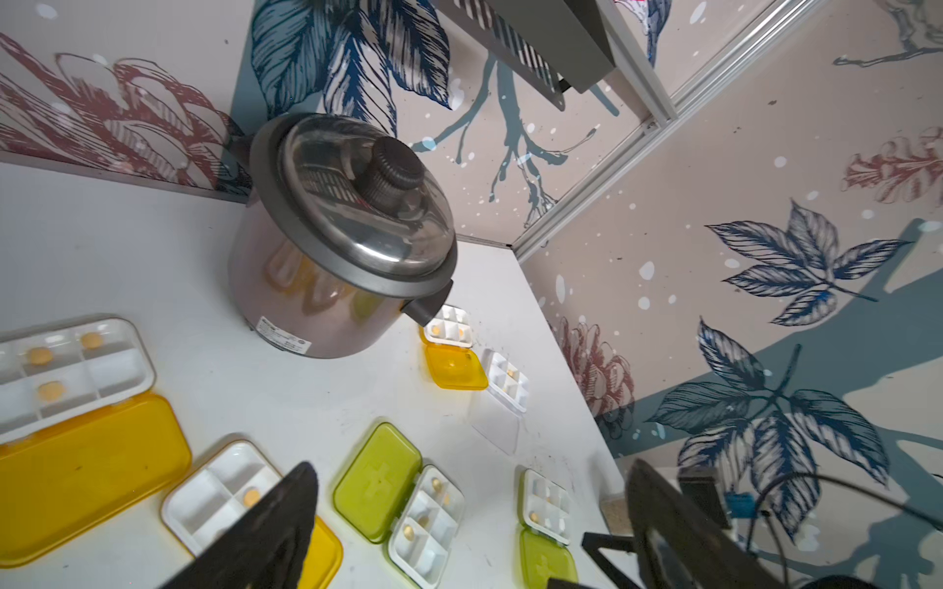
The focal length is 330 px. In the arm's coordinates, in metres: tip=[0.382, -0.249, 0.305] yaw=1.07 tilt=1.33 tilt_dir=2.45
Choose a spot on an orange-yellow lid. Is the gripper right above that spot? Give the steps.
Orange-yellow lid: at (86, 475)
Going straight down, the gripper lands at: (235, 584)
Error right in the image ≈ -0.119 m
Error up in the image ≈ 0.047 m
Image right, in the arm's axes = (cos(yaw), sin(yaw)) = (cos(1.07), sin(1.07)) = (0.480, 0.877)
Image up, in the arm's axes = (-sin(yaw), cos(yaw)) = (-0.877, 0.480)
Move = error right × image right + error up × image up = -0.119 × (0.480, 0.877) + 0.047 × (-0.877, 0.480) = (-0.098, -0.082) m
Target = tip + move = (0.382, -0.249) + (-0.098, -0.082) = (0.284, -0.331) m
Length of the move = √((-0.098)² + (-0.082)²) = 0.128 m
Lined up (within 0.02 m)? 0.128 ≥ 0.02, so no
